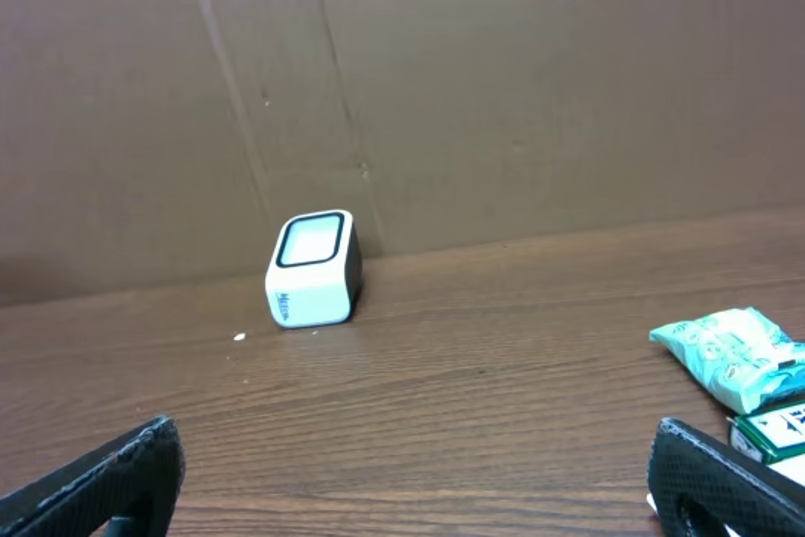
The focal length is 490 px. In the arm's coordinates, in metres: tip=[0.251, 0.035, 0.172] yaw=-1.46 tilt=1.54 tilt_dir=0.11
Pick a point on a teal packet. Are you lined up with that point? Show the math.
Teal packet: pixel (743, 358)
Going straight down, the gripper lands: below the picture
Gap right in the picture ≈ 0.178 m
Gap up in the picture ≈ 0.172 m
Picture right, in the arm's axes = (cos(yaw), sin(yaw)) = (cos(-1.46), sin(-1.46)) = (0.111, -0.994)
Picture up, in the arm's axes = (-sin(yaw), cos(yaw)) = (0.994, 0.111)
Move = gap right × picture right + gap up × picture up = 0.178 × (0.111, -0.994) + 0.172 × (0.994, 0.111) = (0.191, -0.158) m
Target = tip + move = (0.251, 0.035) + (0.191, -0.158) = (0.442, -0.123) m
Distance to move = √(0.191² + (-0.158)²) = 0.248 m
Lined up (within 0.02 m)? 0.248 ≥ 0.02, so no
